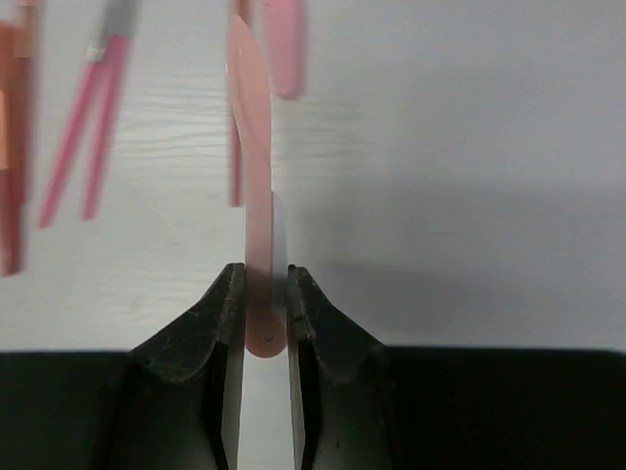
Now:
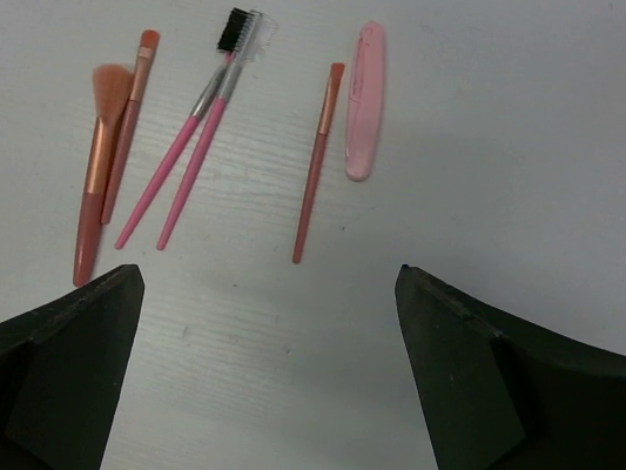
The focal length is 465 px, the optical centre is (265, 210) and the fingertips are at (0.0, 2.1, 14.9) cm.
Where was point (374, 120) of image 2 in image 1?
[293, 23]
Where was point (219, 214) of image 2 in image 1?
[142, 167]
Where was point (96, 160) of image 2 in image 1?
out of view
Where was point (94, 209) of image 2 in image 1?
[4, 189]
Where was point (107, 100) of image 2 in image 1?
out of view
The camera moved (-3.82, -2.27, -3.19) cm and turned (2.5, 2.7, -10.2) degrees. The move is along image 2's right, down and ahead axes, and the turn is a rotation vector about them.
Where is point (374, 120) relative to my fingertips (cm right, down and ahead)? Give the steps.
Match in image 1: (293, 23)
Lens distortion: small
Without the rotation = (293, 23) rotated by (-2.5, -2.7, 10.2) degrees = (301, 52)
Shift in x = 301 - 374 = -73 px
Pixels from centre = 301 - 265 = 36 px
Depth = (focal length * move right - pixels from centre * move ahead) / shift = (465 * (-3.82) - 36 * (-3.19)) / (-73) = (-1776.3 - (-114.84)) / (-73) = -1661.46 / (-73) = 22.8 cm
Right of the camera = (x - centre x) * depth / focal length = (374 - 265) * 22.8 / 465 = 5.3 cm
Down from the camera = (y - centre y) * depth / focal length = (120 - 210) * 22.8 / 465 = -4.4 cm
Offset = (right, down, depth) - fingertips = (5.3, -4.4, 22.8) - (0.0, 2.1, 14.9) = (5.3, -6.5, 7.9) cm
If I closed now, would that point be between the fingertips? no
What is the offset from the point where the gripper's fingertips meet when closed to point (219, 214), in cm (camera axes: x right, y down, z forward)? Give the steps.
Match in image 1: (142, 167)
Lens distortion: small
Without the rotation = (142, 167) rotated by (-2.5, -2.7, 10.2) degrees = (127, 164)
Shift in x = 127 - 219 = -92 px
Pixels from centre = 127 - 265 = -138 px
Depth = (focal length * move right - pixels from centre * move ahead) / shift = (465 * (-3.82) - (-138) * (-3.19)) / (-92) = (-1776.3 - 440.22) / (-92) = -2216.52 / (-92) = 24.1 cm
Right of the camera = (x - centre x) * depth / focal length = (219 - 265) * 24.1 / 465 = -2.4 cm
Down from the camera = (y - centre y) * depth / focal length = (214 - 210) * 24.1 / 465 = 0.2 cm
Offset = (right, down, depth) - fingertips = (-2.4, 0.2, 24.1) - (0.0, 2.1, 14.9) = (-2.4, -1.9, 9.2) cm
If I closed now, would that point be between the fingertips? no
